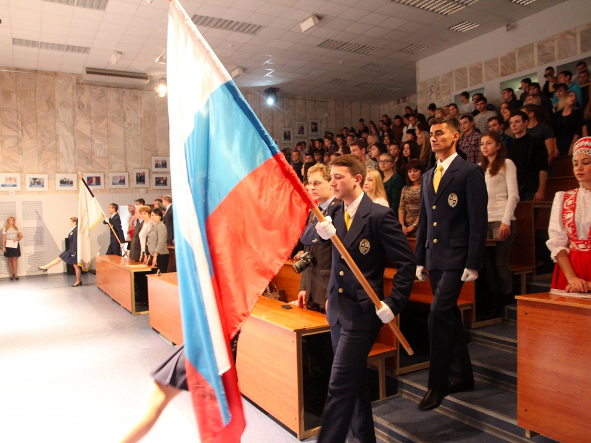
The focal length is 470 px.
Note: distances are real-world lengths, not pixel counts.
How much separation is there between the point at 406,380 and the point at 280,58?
34.6 ft

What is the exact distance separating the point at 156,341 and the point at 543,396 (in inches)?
181

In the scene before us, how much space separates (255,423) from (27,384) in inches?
100

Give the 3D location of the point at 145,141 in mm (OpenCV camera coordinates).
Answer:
(-4617, -2471, 14574)

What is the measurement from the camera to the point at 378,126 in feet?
54.5

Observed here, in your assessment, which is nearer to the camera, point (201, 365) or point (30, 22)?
point (201, 365)

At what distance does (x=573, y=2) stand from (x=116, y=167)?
482 inches

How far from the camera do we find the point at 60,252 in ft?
45.2

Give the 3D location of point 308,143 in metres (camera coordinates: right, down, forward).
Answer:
(0.46, -2.74, 16.62)

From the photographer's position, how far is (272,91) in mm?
15298

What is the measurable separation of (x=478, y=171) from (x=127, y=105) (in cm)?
1331

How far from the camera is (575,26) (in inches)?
363

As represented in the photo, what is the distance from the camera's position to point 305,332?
3.15 meters

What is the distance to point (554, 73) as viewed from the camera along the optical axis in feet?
29.2

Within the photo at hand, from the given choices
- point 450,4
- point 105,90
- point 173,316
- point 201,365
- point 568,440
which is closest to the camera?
point 201,365

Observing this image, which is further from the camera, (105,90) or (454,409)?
(105,90)

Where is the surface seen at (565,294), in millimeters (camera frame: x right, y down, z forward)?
(1544, 417, 2657)

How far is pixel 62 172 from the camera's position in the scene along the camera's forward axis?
1357 cm

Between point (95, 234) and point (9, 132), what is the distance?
142 inches

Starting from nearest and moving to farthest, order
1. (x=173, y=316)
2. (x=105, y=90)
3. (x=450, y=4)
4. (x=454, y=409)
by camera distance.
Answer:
(x=454, y=409) → (x=173, y=316) → (x=450, y=4) → (x=105, y=90)

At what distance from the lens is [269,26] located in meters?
10.2

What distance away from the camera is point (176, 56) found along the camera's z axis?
83.5 inches

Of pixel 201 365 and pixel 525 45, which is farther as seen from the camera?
pixel 525 45
